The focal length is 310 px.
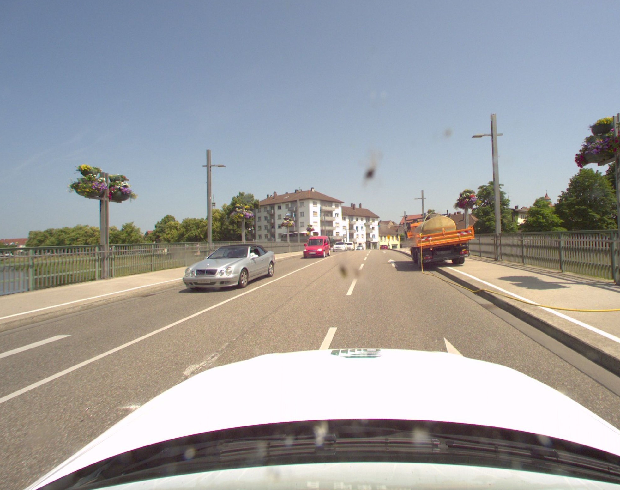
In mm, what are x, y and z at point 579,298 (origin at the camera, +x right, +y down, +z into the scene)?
(5265, 1044, 5359)

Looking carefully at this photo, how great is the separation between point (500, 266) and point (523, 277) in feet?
10.5

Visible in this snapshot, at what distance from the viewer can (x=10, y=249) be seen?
986 cm

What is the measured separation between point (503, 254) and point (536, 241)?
117 inches

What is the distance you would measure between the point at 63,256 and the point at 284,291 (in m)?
7.77

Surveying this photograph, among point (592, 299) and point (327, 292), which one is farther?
point (327, 292)

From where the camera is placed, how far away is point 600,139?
656cm

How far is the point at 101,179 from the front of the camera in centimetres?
1238

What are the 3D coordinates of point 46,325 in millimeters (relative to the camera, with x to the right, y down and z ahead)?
(-4994, 1514, 6739)

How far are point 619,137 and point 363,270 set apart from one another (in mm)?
9353

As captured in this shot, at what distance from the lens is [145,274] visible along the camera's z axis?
573 inches

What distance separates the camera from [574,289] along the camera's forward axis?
6.19 meters

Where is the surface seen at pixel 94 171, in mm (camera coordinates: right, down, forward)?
(-7657, -2658, 12173)

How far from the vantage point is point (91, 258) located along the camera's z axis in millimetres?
12312

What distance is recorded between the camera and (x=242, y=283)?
10.4 m

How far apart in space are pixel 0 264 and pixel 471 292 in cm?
1269

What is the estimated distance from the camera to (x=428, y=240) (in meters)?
12.3

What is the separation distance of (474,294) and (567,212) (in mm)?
67623

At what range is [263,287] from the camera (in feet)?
32.4

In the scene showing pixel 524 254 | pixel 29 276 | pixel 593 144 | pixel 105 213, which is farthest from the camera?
pixel 105 213

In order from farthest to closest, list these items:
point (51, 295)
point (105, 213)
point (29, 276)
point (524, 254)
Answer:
point (105, 213), point (524, 254), point (29, 276), point (51, 295)

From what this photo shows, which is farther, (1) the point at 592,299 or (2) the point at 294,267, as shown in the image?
(2) the point at 294,267

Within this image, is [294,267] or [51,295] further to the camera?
[294,267]
